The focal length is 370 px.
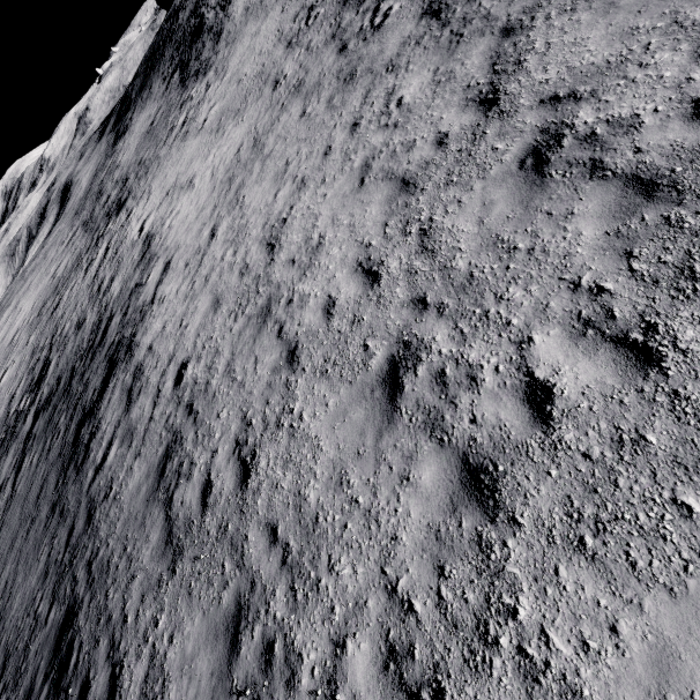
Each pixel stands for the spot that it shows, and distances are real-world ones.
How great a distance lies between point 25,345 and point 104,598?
950 inches

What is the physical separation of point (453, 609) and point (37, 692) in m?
9.62

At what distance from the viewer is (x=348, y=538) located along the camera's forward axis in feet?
15.5

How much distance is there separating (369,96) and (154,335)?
9665 mm

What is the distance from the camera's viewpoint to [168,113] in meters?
31.3

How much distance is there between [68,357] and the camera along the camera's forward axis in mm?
16845

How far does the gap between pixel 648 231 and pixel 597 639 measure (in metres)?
4.16

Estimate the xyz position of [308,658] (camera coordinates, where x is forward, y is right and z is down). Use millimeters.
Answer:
(4365, -480, 3609)

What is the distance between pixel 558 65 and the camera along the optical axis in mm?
6424

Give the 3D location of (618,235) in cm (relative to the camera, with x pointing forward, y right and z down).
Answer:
(445, 323, -138)

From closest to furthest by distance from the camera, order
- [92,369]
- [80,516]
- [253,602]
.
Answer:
[253,602], [80,516], [92,369]

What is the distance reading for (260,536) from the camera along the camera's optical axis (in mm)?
5595

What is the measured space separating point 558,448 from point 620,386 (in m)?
0.88

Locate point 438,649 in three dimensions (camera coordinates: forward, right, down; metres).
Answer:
(3.65, 0.86, 2.92)

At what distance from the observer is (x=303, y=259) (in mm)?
8490

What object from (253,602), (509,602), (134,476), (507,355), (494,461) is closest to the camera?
(509,602)

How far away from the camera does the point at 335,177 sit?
9.39 metres

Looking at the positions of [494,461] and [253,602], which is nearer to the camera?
[494,461]

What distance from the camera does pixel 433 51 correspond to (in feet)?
30.8

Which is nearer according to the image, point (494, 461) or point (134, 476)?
point (494, 461)

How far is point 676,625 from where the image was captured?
2846 millimetres

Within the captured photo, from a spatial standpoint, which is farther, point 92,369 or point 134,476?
point 92,369

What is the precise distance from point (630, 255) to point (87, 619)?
11260mm
